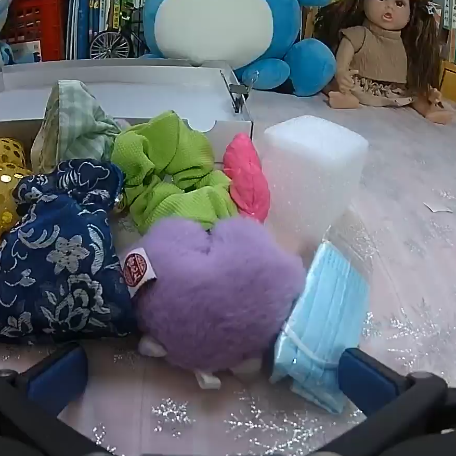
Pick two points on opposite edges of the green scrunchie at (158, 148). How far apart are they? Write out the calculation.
Real span ≈ 5.5 cm
Edges: (125, 197), (213, 158)
Apparent span = sqrt((213 - 125)^2 + (197 - 158)^2) = 96 px
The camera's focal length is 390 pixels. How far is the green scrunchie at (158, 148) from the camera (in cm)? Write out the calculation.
Distance from the camera = focal length * real span / apparent span = 390 * 5.5 / 96 = 22.3 cm
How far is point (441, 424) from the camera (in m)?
0.073
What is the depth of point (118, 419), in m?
0.133
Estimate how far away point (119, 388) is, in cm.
14.3
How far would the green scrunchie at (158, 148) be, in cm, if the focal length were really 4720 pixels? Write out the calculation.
Distance from the camera = focal length * real span / apparent span = 4720 * 5.5 / 96 = 270.4 cm
